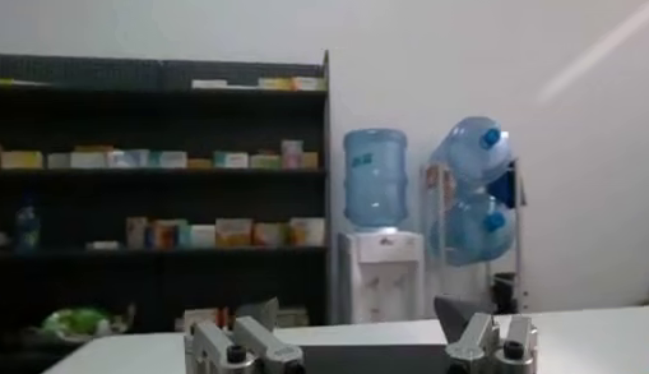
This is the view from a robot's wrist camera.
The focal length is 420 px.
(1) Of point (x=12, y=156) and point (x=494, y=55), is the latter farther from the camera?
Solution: yes
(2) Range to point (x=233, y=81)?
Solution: around 188 cm
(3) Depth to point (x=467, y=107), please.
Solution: around 202 cm
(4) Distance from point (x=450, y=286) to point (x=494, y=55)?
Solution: around 114 cm
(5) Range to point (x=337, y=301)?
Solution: around 179 cm
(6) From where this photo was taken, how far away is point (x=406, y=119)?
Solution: around 199 cm
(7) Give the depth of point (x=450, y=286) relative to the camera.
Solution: around 198 cm
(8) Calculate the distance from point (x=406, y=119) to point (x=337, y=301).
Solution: around 90 cm
